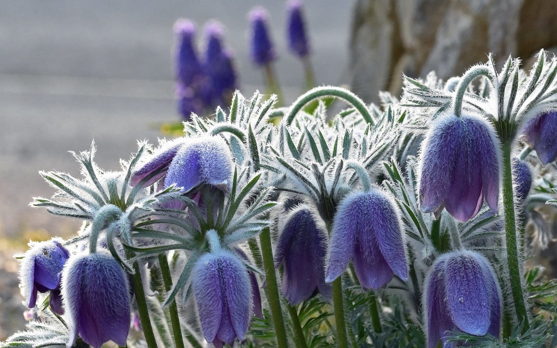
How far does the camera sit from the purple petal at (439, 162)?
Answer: 34.7 cm
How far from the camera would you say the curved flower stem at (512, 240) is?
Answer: 36.6 cm
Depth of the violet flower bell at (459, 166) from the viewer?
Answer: 34.7 cm
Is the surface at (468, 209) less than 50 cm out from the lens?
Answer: yep
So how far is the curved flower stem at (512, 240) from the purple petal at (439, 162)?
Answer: 4.4 cm
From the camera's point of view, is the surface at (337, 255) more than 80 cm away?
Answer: nope
